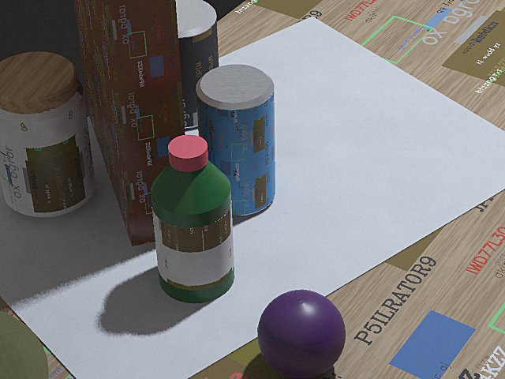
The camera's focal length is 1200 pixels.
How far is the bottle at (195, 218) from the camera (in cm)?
93.8
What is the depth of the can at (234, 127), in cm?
105.7
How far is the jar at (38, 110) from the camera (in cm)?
104.7
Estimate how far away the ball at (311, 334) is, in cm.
88.6
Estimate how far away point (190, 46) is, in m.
1.11
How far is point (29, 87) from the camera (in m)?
1.00
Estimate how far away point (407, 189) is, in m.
1.09
